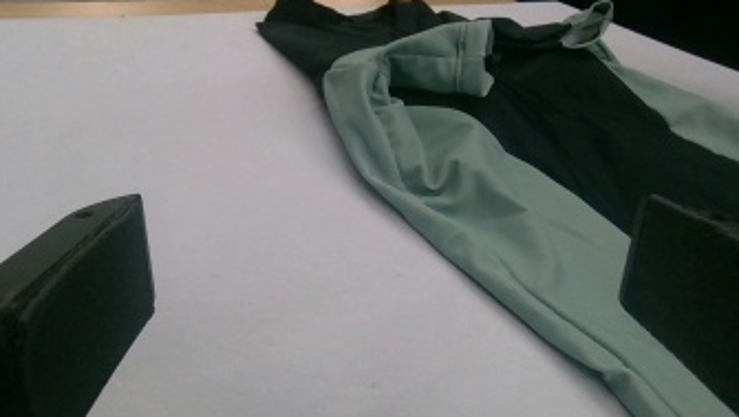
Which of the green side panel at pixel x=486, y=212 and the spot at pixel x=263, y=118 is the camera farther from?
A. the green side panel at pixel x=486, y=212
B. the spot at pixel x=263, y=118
B.
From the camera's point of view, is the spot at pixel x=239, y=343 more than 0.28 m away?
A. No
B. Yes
A.
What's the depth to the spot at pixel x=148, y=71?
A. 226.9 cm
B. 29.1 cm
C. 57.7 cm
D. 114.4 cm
B.
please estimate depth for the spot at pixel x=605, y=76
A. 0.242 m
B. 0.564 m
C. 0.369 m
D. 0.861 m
C.
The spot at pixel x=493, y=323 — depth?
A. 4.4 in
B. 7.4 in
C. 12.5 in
B.
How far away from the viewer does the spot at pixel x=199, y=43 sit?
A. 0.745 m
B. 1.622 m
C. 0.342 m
C.
